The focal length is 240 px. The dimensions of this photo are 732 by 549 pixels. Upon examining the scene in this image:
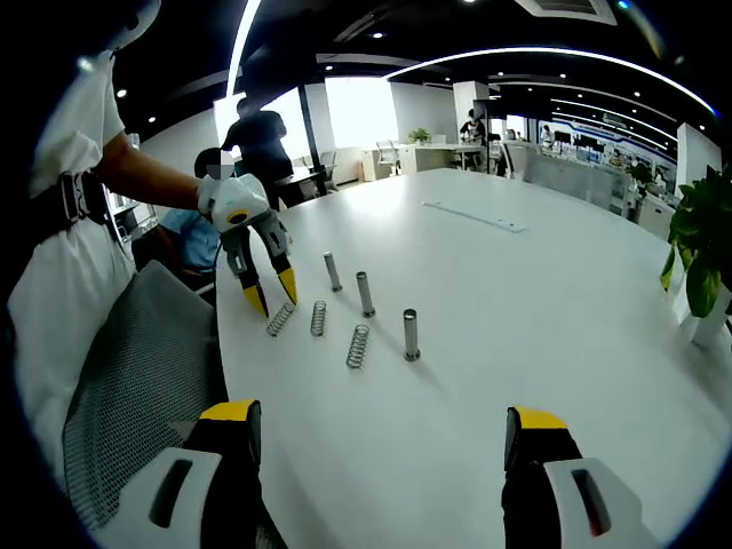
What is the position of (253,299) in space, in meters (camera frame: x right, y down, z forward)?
(-0.167, 0.009, 0.298)

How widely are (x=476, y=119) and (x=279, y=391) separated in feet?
14.851

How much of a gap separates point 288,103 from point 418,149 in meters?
2.375

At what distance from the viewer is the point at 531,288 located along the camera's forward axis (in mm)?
299

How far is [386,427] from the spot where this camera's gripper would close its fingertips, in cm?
7.8

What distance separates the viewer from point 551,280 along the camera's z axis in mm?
304

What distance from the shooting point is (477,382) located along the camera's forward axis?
0.203m

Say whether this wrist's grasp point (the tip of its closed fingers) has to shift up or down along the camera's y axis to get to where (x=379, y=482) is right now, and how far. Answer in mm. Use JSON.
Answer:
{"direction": "down", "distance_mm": 83}

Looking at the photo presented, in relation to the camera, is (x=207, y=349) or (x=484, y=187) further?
(x=484, y=187)

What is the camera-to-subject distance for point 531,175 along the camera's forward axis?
0.848 m

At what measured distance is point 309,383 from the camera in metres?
0.228

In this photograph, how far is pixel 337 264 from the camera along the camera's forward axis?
16.38 inches

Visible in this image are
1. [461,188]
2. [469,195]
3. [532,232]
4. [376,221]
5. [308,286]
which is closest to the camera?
[308,286]

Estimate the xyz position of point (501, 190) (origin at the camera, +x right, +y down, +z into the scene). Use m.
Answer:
(0.453, -0.370, 0.741)

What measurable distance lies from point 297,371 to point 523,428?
218mm

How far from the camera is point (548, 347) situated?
0.216m

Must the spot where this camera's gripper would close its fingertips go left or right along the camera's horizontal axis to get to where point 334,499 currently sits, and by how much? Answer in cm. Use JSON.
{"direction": "left", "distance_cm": 3.6}

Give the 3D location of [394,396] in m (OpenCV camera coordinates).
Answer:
(0.016, 0.095, 0.207)

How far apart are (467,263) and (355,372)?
25.0 centimetres

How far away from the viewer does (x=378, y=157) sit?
410.3cm

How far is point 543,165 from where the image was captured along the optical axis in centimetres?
78.3

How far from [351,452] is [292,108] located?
4611 millimetres

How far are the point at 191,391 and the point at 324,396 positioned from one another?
0.164 meters

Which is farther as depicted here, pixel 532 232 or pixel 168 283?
pixel 532 232

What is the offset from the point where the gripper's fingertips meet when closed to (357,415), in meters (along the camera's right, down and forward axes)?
(-0.021, 0.048, 0.070)

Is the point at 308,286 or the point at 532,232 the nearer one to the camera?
the point at 308,286

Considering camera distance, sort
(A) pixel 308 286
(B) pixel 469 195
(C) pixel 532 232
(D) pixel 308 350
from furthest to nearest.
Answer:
1. (B) pixel 469 195
2. (C) pixel 532 232
3. (A) pixel 308 286
4. (D) pixel 308 350
